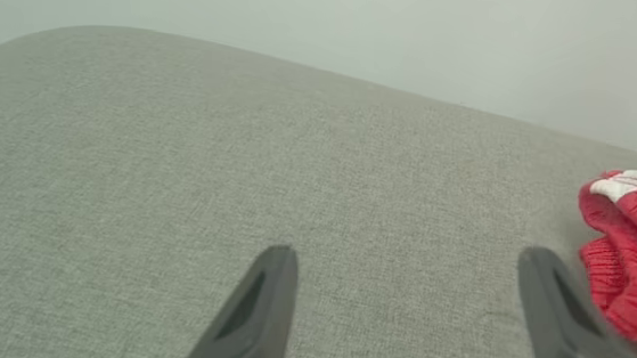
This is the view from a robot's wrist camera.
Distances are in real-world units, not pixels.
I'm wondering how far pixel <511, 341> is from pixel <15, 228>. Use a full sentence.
The distance separating pixel <15, 228> and pixel <511, 341> is roughly 0.218m.
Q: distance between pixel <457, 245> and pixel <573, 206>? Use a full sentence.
The direct distance between pixel <457, 245> and pixel <573, 206> works out to 0.093m.
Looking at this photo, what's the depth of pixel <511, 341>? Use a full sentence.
The camera is separated from pixel <511, 341> by 0.216m.
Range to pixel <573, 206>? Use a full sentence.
Pixel <573, 206> has a depth from the camera of 0.307m.
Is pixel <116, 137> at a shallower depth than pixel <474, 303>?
No
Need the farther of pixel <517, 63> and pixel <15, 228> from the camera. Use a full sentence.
As for pixel <517, 63> and pixel <15, 228>, the farther away is pixel <517, 63>.
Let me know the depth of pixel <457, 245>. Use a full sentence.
The camera is separated from pixel <457, 245> by 0.265m.
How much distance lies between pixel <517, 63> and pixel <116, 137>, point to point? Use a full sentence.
As the crow flies, pixel <517, 63> to pixel <116, 137> is 0.437m.
